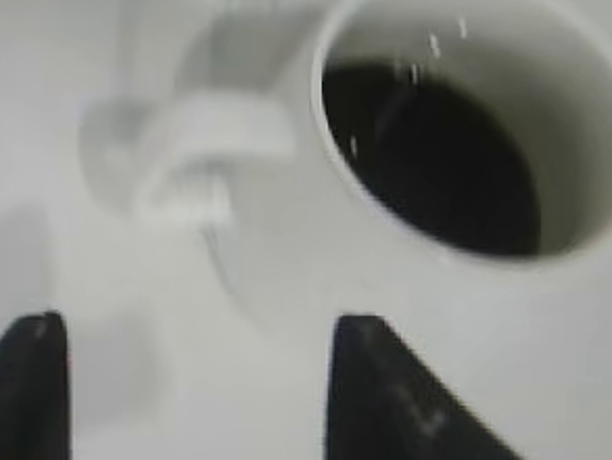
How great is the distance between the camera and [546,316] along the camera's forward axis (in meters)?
0.321

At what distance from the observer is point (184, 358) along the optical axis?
28.3 cm

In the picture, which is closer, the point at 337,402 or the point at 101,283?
the point at 337,402

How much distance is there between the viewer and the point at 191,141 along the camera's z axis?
23.1 cm

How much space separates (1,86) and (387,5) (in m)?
0.119

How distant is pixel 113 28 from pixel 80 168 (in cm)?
5.0

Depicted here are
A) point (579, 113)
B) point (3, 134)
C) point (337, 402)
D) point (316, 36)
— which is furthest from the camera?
point (3, 134)

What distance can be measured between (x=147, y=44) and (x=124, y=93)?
0.063 feet

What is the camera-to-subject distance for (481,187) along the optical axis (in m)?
0.291

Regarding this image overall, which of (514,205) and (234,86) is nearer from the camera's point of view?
(514,205)

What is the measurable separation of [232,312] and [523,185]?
0.086 meters

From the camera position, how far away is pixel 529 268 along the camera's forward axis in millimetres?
230

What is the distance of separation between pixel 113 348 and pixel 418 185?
9.5cm

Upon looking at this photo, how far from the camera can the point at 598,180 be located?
0.253 m

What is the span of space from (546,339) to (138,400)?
0.122 meters

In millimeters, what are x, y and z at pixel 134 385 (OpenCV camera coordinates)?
(-46, 41, 277)

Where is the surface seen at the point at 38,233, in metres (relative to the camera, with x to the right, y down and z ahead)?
(-0.074, 0.001, 0.283)

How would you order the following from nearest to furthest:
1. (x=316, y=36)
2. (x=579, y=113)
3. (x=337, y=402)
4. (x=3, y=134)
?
(x=337, y=402), (x=316, y=36), (x=579, y=113), (x=3, y=134)

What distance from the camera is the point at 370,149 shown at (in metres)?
0.293

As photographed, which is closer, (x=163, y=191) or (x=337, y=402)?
(x=337, y=402)

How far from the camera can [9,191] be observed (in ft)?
0.934

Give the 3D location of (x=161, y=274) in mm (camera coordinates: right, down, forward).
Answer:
(-40, 13, 290)

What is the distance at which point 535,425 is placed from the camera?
0.308 meters
